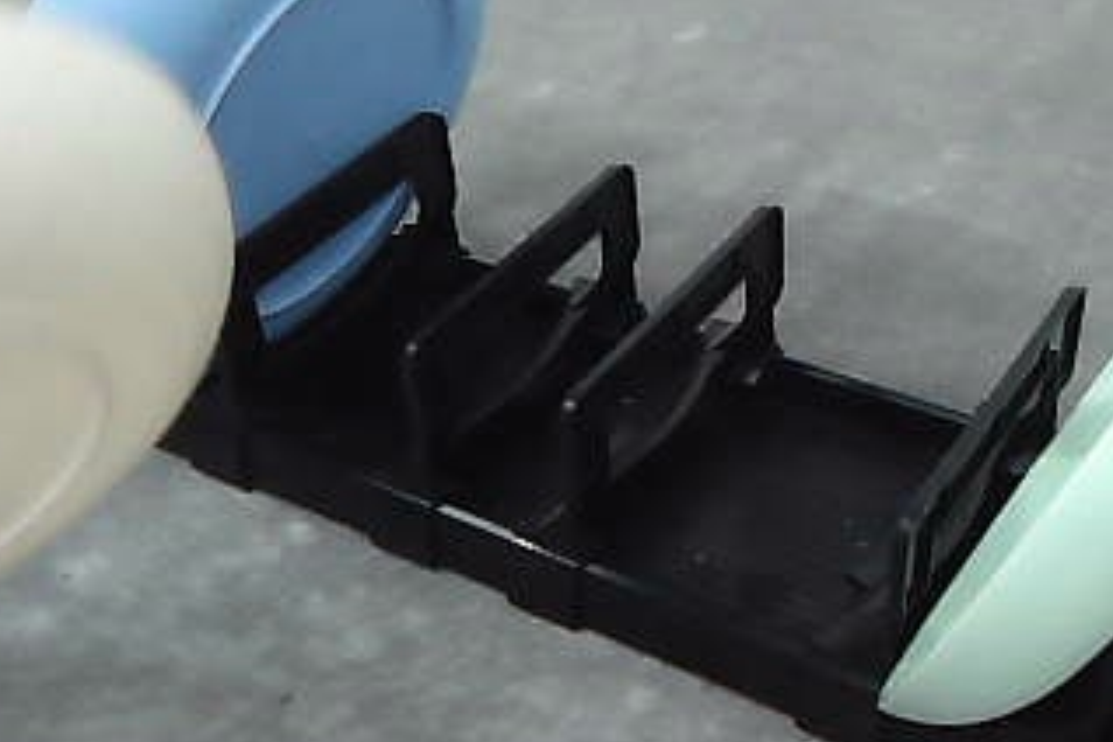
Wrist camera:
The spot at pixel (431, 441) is 4.3 centimetres above the table.
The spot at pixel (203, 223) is 14.4 centimetres above the table.
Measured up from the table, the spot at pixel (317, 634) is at 0.0 centimetres.
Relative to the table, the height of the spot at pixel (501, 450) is 1.9 centimetres.
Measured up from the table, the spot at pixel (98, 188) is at 16.8 centimetres.
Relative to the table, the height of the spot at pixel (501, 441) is 2.0 centimetres.
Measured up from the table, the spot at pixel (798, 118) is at 0.0 centimetres.
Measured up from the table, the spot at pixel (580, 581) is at 1.6 centimetres.
